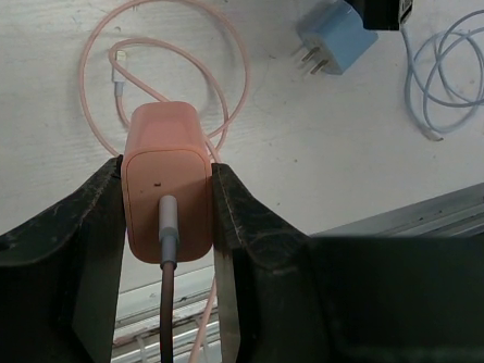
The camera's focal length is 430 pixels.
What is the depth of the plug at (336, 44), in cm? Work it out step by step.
True span ~ 5.2 cm
Endpoints: (308, 14), (353, 63)
Span in pixels = sqrt((353 - 308)**2 + (63 - 14)**2) = 67 px
Distance = focal length * true span / span in pixels = 430 * 5.2 / 67 = 33.4 cm
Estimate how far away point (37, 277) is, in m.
0.062
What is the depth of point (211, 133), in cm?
32.0
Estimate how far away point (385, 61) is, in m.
0.366
